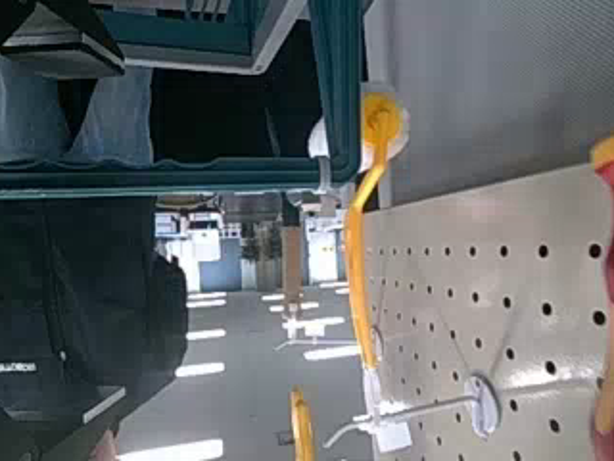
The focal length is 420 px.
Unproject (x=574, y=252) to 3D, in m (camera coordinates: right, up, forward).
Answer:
(0.122, -0.010, 0.182)

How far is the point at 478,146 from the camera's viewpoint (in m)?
0.303

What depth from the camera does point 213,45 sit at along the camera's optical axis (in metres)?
0.309

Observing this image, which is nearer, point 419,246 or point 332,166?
point 332,166

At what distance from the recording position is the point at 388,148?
8.11 inches

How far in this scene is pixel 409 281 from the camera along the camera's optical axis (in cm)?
34.5

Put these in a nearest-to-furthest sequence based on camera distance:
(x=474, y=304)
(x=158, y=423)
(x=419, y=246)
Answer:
(x=474, y=304), (x=419, y=246), (x=158, y=423)

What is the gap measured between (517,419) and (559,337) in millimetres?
62

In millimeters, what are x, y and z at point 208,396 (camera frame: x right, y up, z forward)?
(-935, -1583, 3984)

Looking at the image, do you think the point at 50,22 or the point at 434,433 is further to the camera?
the point at 434,433

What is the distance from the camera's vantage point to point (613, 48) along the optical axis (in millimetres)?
196

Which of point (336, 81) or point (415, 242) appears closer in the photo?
point (336, 81)

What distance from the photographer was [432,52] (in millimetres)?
362

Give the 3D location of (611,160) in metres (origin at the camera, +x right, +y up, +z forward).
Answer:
(0.059, 0.014, 0.077)

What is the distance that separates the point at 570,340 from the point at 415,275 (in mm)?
154

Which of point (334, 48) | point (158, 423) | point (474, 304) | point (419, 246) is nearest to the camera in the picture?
point (334, 48)

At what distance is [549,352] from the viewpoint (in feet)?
0.650

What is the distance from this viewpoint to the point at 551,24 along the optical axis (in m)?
0.232

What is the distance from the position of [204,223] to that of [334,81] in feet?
22.111

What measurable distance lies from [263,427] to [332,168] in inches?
154.56

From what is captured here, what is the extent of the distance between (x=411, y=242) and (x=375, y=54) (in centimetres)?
26.9

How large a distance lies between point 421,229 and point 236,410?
3.953 metres

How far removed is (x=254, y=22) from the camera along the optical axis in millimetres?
300
